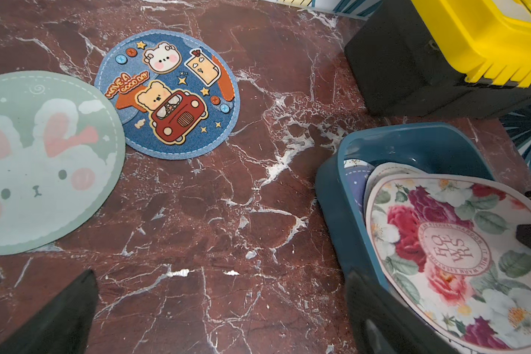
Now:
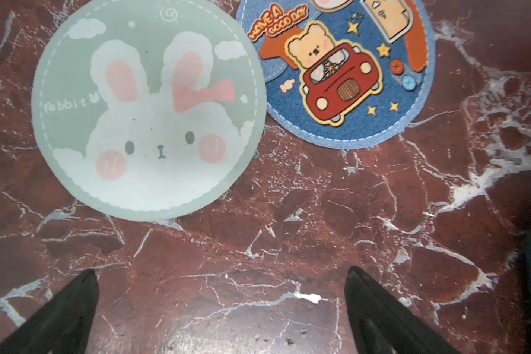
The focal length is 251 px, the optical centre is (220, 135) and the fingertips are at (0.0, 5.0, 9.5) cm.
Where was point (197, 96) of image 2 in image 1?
[67, 143]
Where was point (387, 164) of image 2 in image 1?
[221, 162]
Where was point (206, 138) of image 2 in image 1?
[77, 172]
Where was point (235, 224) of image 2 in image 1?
[110, 232]
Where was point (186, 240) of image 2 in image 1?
[66, 258]
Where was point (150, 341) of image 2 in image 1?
out of view
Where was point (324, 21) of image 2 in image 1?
[161, 79]
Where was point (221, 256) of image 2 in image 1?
[100, 262]
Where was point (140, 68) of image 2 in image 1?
[13, 131]
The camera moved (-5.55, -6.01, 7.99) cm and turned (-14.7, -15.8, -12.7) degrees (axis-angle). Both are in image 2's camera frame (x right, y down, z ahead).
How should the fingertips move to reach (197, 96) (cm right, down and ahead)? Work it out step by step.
Match in image 1: (67, 143)
Lens distortion: small
Corrected for the turn = (67, 143) rotated by (14.7, 15.8, 12.7) degrees = (155, 56)
Parallax in x = 155 - 197 = -42 px
Pixels from centre = 155 - 220 = -65 px
Depth = (focal length × move right - pixels from centre × move ahead) / parallax = (251 × (-5.55) - (-65) × 7.99) / (-42) = (-1393.05 - (-519.35)) / (-42) = -873.7 / (-42) = 20.8 cm
Right of the camera ≈ -1.9 cm
Down from the camera ≈ -3.0 cm
Offset = (right, down, depth) - fingertips = (-1.9, -3.0, 20.8) - (0.0, 5.0, 9.5) = (-1.9, -8.0, 11.3) cm
Between the fingers? no
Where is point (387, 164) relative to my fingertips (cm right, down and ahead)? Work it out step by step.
Match in image 1: (221, 162)
Lens distortion: small
Corrected for the turn = (221, 162) rotated by (14.7, 15.8, 12.7) degrees = (293, 105)
Parallax in x = 293 - 387 = -94 px
Pixels from centre = 293 - 220 = 73 px
Depth = (focal length × move right - pixels from centre × move ahead) / parallax = (251 × (-5.55) - 73 × 7.99) / (-94) = (-1393.05 - 583.27) / (-94) = -1976.32 / (-94) = 21.0 cm
Right of the camera = (x - centre x) × depth / focal length = (387 - 220) × 21.0 / 251 = 14.0 cm
Down from the camera = (y - centre y) × depth / focal length = (164 - 135) × 21.0 / 251 = 2.4 cm
Offset = (right, down, depth) - fingertips = (14.0, 2.4, 21.0) - (0.0, 5.0, 9.5) = (14.0, -2.6, 11.5) cm
Between the fingers? no
